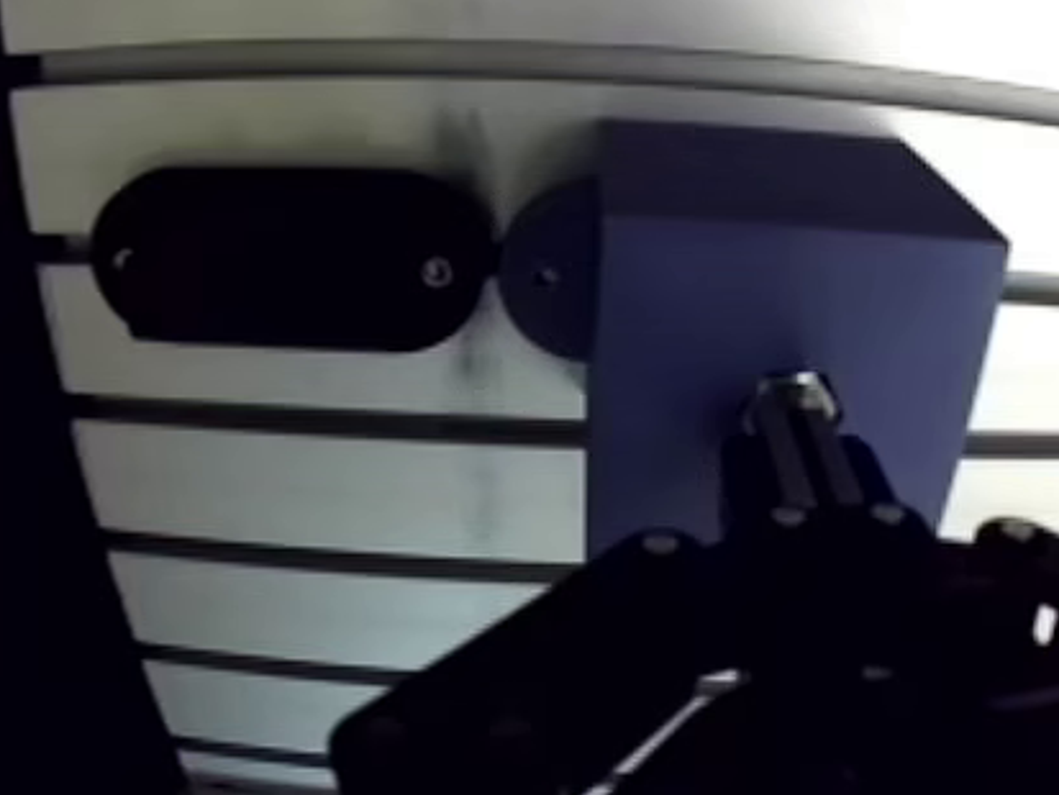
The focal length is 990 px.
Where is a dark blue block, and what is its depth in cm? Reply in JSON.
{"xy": [801, 255], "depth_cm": 16.9}
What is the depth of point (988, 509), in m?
0.29
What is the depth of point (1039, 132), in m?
0.23
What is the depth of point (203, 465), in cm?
27.0
